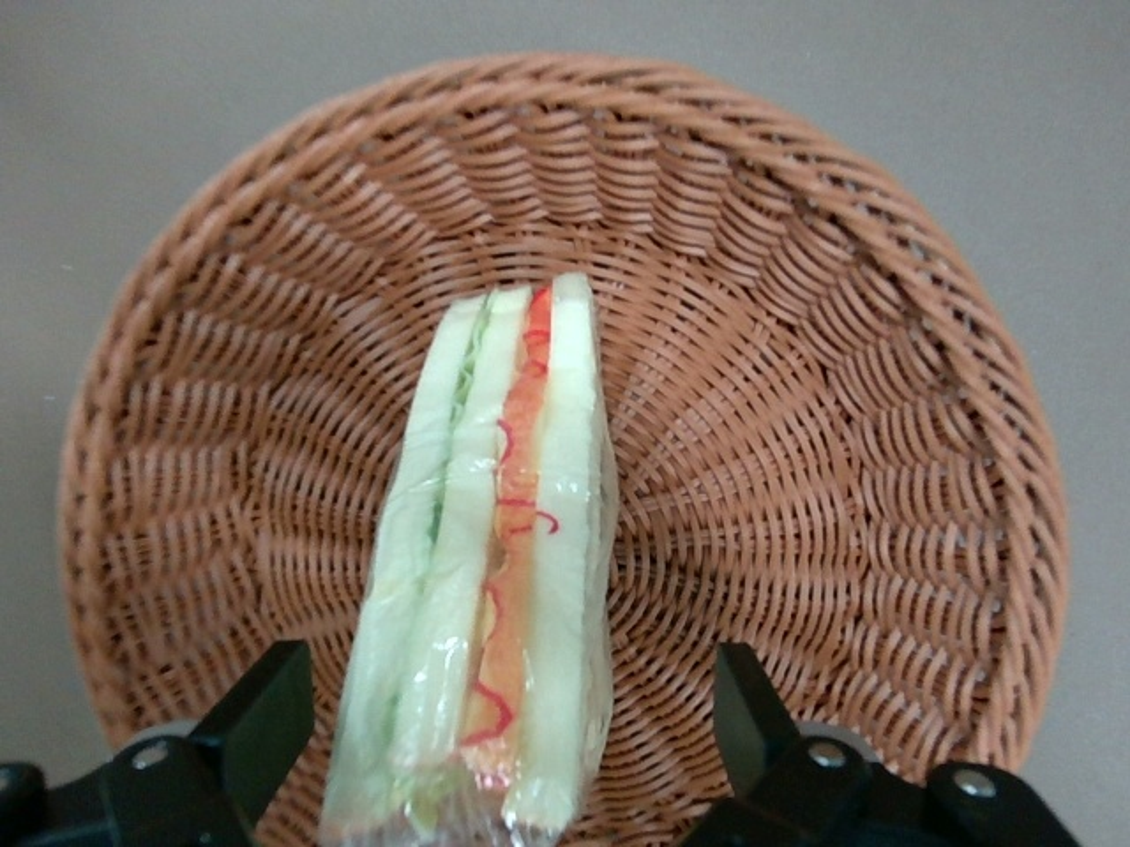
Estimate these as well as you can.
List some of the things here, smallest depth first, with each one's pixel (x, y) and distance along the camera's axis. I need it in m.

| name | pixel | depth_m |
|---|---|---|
| wrapped sandwich | [475, 706] | 0.131 |
| brown wicker basket | [836, 457] | 0.227 |

